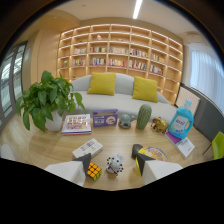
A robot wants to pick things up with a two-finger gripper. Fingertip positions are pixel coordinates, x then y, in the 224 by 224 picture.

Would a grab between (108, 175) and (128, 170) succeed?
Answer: No

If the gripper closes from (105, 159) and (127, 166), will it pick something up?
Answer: Yes

